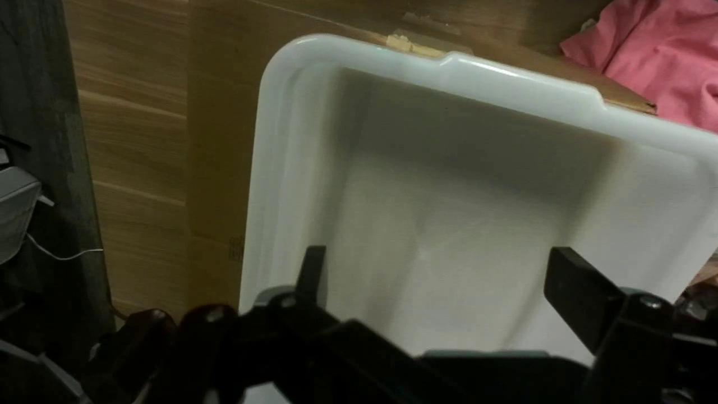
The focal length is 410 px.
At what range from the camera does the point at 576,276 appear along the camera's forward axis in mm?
139

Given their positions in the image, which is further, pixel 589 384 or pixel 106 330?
pixel 106 330

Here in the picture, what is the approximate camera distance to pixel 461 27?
1.753 feet

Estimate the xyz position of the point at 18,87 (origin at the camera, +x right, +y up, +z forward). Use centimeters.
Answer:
(-128.1, 43.7, 154.5)

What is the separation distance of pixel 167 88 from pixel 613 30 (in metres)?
0.615

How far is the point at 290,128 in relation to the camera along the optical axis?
25.7 centimetres

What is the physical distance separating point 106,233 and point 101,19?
39.2 cm

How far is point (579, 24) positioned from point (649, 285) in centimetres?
38.7

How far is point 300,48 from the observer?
0.719 feet

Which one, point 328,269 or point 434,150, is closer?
point 434,150

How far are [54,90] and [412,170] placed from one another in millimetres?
1716

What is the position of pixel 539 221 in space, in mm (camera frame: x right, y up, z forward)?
(147, -14, 339)

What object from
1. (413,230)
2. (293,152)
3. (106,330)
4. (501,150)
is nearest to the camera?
(293,152)

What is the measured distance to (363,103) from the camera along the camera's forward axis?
0.318 m

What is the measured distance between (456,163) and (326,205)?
0.117 meters

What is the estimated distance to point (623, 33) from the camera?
486mm

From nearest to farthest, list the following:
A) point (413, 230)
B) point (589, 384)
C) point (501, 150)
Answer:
point (589, 384) < point (501, 150) < point (413, 230)

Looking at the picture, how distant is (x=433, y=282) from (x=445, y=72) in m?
0.225

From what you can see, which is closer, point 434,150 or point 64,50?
point 434,150

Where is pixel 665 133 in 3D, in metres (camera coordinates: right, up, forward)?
(0.155, 0.036, 0.209)

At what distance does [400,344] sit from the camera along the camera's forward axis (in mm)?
424

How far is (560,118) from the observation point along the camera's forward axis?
0.213m

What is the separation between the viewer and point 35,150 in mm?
1661
